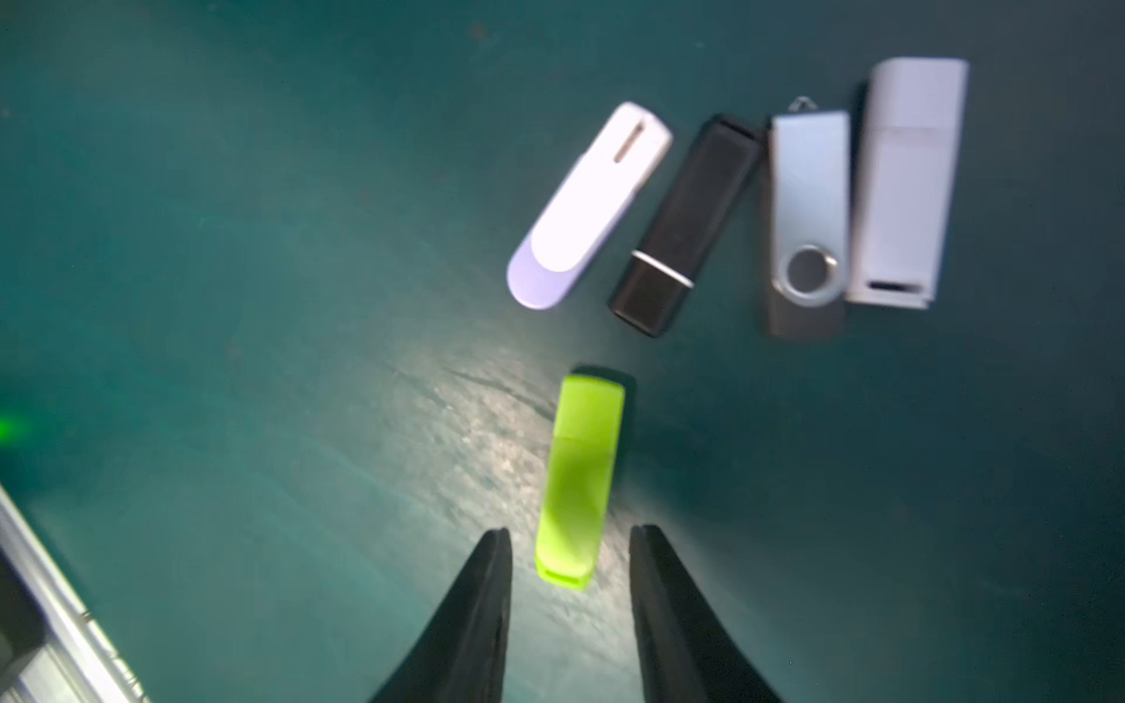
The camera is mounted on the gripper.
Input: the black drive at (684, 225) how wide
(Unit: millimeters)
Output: 18 millimetres
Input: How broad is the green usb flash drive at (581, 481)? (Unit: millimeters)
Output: 19 millimetres
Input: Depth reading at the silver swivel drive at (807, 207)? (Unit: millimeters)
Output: 102 millimetres
